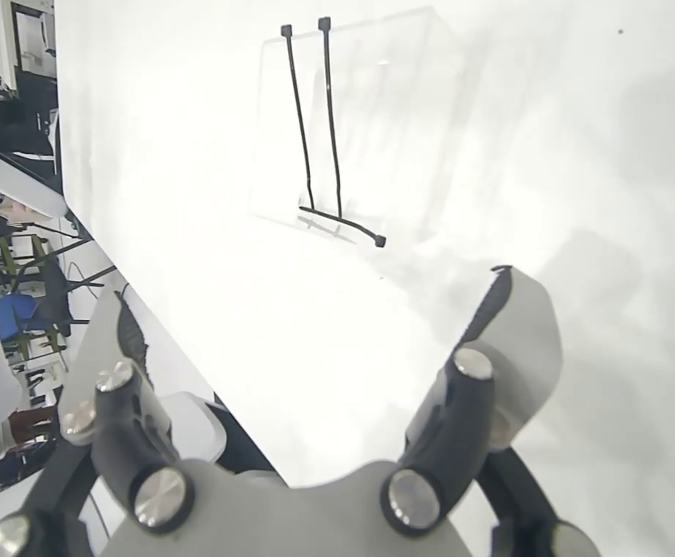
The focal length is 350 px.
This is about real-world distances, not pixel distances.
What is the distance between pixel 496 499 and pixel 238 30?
29.9 cm

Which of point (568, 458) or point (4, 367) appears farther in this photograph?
point (4, 367)

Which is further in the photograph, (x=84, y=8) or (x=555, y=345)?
(x=84, y=8)

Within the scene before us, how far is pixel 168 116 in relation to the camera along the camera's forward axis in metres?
0.309

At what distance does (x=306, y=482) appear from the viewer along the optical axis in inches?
10.42

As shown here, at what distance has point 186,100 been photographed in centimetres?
28.6

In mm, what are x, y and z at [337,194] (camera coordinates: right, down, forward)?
(0, -51, 200)

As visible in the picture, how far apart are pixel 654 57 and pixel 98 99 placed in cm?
54.2

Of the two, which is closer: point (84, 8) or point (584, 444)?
point (584, 444)

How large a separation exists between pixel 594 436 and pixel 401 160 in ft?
0.496

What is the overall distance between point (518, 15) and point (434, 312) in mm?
132

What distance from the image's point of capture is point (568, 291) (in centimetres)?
14.9

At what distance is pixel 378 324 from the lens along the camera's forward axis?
20.5 cm

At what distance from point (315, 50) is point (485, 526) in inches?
11.14

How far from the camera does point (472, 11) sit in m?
0.148

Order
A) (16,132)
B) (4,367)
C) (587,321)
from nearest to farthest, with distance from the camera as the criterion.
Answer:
(587,321) < (4,367) < (16,132)

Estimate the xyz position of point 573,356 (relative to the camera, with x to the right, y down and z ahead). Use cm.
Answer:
(9.9, 3.3, 15.2)

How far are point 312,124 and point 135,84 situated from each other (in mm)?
274

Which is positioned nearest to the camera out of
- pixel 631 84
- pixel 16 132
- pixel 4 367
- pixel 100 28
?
pixel 631 84

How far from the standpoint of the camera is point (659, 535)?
0.145m

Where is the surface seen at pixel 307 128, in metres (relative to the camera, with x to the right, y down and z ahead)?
(-0.019, -0.097, 0.211)

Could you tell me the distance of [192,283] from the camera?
33.0cm

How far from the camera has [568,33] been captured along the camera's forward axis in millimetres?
133
